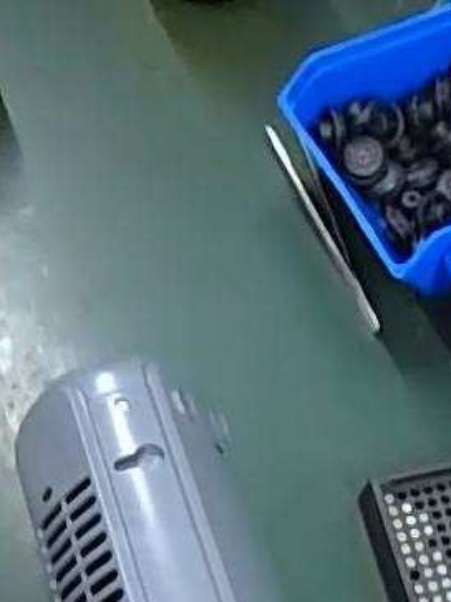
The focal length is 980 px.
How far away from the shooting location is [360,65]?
0.504 m

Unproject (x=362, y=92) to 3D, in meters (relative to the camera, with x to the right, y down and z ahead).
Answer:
(0.068, -0.102, 0.517)

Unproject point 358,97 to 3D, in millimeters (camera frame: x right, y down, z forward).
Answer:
(66, -99, 516)

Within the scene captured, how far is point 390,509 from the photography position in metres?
0.418

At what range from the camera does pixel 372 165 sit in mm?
513

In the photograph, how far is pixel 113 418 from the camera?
36.1 centimetres

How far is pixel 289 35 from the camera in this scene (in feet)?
1.953

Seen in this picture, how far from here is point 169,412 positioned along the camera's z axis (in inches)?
14.47

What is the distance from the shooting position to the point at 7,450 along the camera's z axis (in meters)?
0.441

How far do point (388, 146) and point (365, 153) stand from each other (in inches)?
0.57

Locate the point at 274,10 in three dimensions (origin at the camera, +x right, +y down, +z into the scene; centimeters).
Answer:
(2.8, -16.5, 60.9)

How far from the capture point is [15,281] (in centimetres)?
52.2

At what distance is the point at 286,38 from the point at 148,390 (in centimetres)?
29.4

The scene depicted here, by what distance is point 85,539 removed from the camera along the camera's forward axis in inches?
13.60
